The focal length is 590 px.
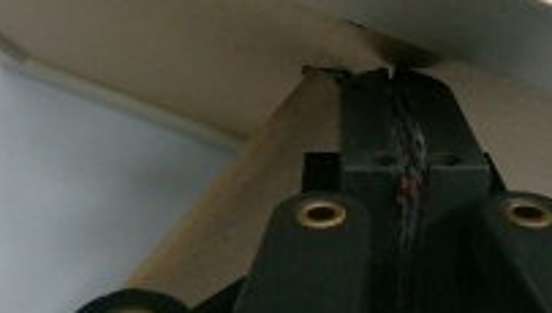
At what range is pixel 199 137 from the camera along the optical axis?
0.858 feet

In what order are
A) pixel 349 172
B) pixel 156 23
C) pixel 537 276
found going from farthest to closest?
1. pixel 156 23
2. pixel 349 172
3. pixel 537 276

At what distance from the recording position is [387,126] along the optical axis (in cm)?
8.9

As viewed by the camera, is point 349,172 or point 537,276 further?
point 349,172

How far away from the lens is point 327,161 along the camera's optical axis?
9.3 cm

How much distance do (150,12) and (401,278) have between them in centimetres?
10.7

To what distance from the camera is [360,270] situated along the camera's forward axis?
6.3 centimetres

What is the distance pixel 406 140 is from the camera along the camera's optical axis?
8.7cm

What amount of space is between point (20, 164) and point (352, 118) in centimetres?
19.2

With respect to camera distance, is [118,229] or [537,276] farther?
[118,229]

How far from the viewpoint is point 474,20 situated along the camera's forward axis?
7.3cm

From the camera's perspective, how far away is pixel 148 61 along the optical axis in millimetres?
203

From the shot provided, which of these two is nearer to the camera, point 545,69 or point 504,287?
point 504,287

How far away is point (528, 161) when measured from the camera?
0.16m

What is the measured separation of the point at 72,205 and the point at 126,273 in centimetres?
3.6

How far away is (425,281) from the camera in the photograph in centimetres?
8.2

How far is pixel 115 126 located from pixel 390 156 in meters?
0.20

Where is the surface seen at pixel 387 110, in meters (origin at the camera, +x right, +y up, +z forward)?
(0.018, 0.008, 0.095)

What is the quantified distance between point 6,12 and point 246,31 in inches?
4.25

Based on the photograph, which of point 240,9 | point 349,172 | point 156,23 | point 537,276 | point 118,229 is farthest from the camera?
point 118,229

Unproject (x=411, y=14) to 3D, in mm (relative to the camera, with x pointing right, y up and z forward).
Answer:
(18, 19, 76)

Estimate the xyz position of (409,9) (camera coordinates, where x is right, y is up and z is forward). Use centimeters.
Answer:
(1.8, 1.9, 7.5)

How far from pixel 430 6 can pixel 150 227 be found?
18.5 cm
